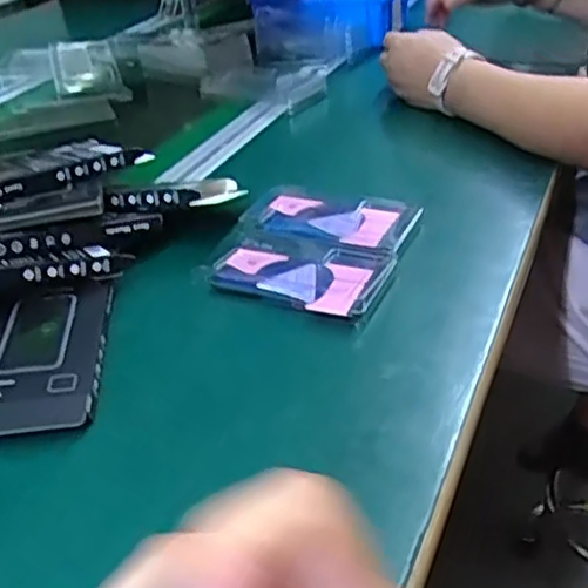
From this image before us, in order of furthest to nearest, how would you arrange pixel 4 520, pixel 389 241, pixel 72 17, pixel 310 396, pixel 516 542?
pixel 72 17, pixel 516 542, pixel 389 241, pixel 310 396, pixel 4 520

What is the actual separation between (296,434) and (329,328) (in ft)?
0.30

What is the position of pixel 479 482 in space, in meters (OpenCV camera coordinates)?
(0.282, 0.288, 1.114)

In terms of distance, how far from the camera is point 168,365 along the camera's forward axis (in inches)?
17.70

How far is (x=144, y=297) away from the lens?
1.693 ft

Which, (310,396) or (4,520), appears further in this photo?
(310,396)

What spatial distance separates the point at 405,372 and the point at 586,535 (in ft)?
2.65

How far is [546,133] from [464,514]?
0.69 metres

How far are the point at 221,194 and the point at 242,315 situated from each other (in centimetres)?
16.5

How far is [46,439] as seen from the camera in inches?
15.86

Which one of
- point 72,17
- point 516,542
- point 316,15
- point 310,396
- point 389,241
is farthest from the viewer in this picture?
point 72,17

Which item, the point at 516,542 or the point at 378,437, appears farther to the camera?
the point at 516,542

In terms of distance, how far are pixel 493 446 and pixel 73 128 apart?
731mm

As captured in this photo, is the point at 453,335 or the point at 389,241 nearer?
the point at 453,335

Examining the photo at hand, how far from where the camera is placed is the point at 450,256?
53.2 centimetres

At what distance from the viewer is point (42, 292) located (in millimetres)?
498

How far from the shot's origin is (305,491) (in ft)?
0.55

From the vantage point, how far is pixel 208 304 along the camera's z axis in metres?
0.50

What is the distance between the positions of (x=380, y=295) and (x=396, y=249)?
0.05 meters

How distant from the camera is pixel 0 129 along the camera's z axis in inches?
31.18

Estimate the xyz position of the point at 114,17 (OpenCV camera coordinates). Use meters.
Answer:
(-0.315, -0.488, 1.342)

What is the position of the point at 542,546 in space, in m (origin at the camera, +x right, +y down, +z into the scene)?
(0.376, 0.382, 1.099)

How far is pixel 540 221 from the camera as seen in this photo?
1.895 feet
